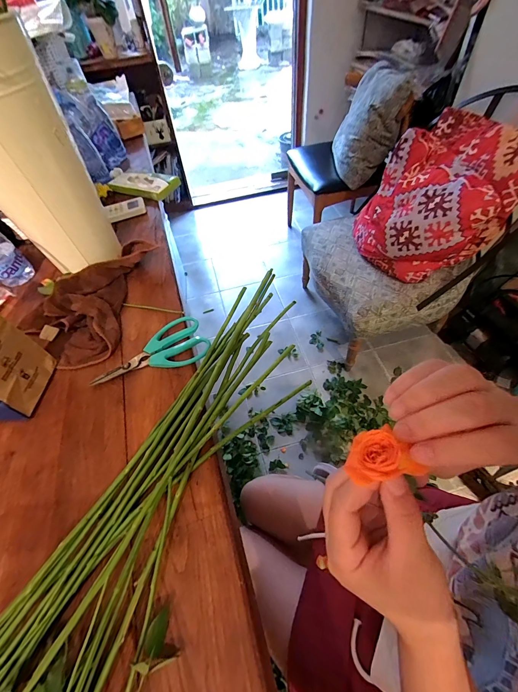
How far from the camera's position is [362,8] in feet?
4.939

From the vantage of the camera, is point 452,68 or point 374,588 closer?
point 374,588

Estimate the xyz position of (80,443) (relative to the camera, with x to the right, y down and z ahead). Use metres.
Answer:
(-0.238, 0.130, 0.401)

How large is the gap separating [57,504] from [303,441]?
0.873 metres

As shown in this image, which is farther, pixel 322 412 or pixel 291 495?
pixel 322 412

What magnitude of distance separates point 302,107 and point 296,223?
728mm

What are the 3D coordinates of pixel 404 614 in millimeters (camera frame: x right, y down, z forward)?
(91, 167, 187)

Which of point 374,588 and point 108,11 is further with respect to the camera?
point 108,11

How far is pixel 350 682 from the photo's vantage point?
15.97 inches

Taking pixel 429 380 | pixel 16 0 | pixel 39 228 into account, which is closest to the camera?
pixel 429 380

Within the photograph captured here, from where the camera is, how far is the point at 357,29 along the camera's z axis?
157.6 cm

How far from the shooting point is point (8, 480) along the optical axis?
37.9 cm

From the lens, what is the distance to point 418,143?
940mm

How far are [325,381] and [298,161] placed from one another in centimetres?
112.3

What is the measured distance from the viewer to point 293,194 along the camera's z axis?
6.496 ft

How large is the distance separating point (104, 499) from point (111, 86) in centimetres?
164.8

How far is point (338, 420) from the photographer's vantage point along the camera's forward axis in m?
1.136

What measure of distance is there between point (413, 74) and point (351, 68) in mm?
522

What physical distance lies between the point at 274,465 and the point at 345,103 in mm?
2067

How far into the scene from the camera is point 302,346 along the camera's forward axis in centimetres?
136.7

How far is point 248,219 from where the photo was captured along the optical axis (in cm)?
204.1

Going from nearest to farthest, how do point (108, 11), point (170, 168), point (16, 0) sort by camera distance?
point (16, 0)
point (108, 11)
point (170, 168)

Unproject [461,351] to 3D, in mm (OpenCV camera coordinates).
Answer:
(845, 25, 1256)
